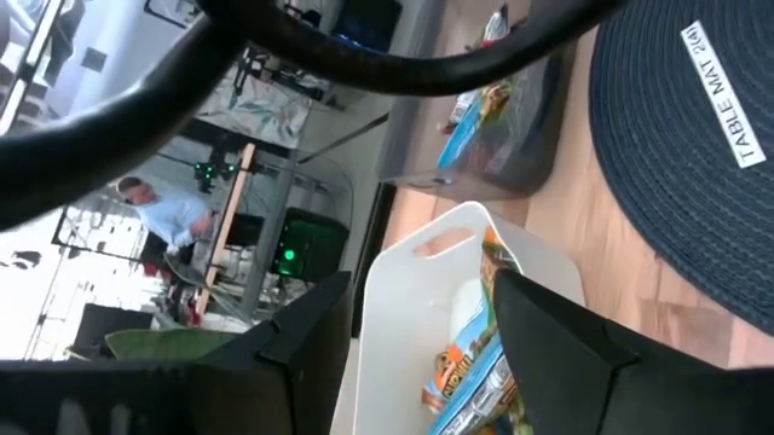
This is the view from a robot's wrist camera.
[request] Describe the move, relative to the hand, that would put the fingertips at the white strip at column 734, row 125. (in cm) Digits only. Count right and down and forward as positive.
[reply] (16.0, -3.5, 10.1)
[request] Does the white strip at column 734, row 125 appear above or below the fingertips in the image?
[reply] above
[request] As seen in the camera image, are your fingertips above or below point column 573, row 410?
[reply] above
